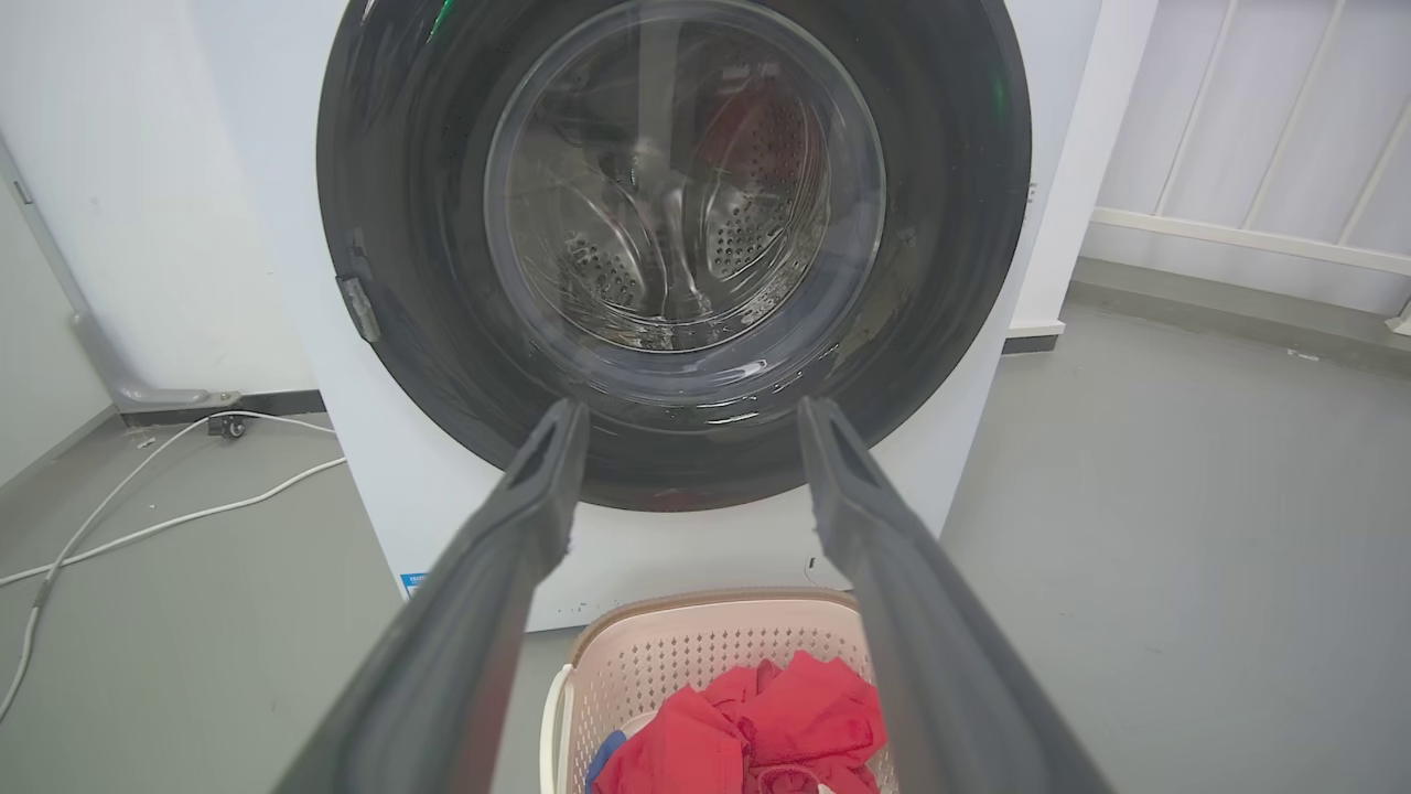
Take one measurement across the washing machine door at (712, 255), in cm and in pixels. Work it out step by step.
Real span ≈ 49.2 cm
Opposite edges: (331, 255), (1011, 255)
Apparent span = 1011 − 331 = 680 px
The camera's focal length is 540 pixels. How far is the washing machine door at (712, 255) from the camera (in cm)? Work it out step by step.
Depth = focal length × real span ÷ apparent span = 540 × 49.2 ÷ 680 = 39.1 cm
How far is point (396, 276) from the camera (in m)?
0.37
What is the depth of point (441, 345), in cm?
40.6
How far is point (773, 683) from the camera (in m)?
0.50
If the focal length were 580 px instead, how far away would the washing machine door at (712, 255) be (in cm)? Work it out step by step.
Depth = focal length × real span ÷ apparent span = 580 × 49.2 ÷ 680 = 42.0 cm
